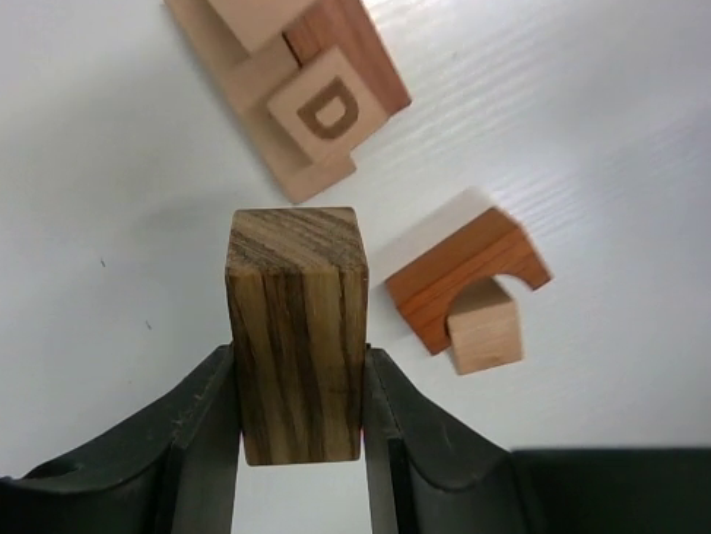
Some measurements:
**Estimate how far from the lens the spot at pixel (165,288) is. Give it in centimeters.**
25.0 centimeters.

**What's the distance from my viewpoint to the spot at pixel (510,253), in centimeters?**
23.3 centimeters.

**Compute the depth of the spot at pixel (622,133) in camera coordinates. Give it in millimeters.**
251 millimeters.

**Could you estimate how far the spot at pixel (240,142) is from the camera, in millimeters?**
233 millimeters.

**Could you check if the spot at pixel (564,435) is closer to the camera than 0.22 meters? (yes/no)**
No.

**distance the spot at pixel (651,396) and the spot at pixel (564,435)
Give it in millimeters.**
49 millimeters.

